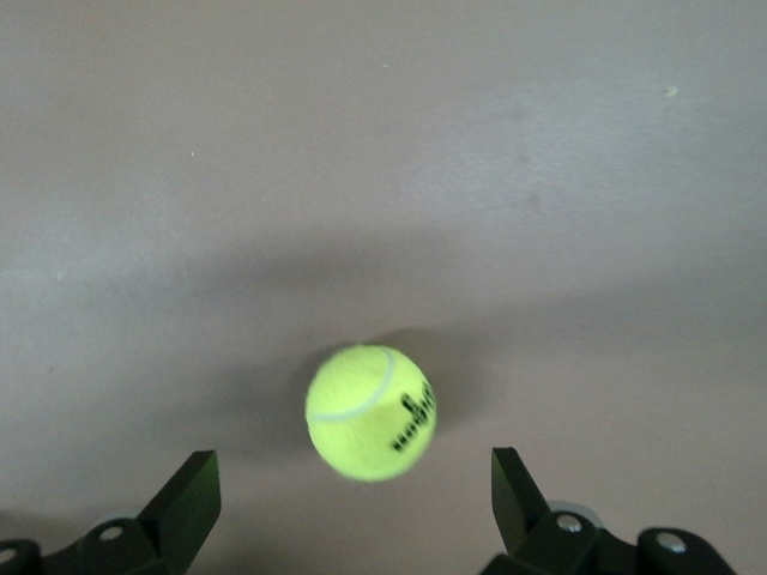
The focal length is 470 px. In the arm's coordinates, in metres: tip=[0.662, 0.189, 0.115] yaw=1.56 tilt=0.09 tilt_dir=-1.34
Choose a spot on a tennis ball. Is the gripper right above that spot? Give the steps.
Tennis ball: pixel (372, 407)
Going straight down, the gripper lands at: (371, 402)
Error right in the image ~ 0.000 m
Error up in the image ~ -0.003 m
Image right, in the arm's axes = (cos(yaw), sin(yaw)) = (cos(1.56), sin(1.56)) = (0.011, 1.000)
Image up, in the arm's axes = (-sin(yaw), cos(yaw)) = (-1.000, 0.011)
Move = error right * image right + error up * image up = 0.000 * (0.011, 1.000) + (-0.003) * (-1.000, 0.011) = (0.003, 0.000) m
Goal = tip + move = (0.662, 0.189) + (0.003, 0.000) = (0.665, 0.189) m
Length of the move = sqrt(0.003**2 + 0.000**2) = 0.003 m
Lined up (within 0.02 m)? 0.003 < 0.02, so yes
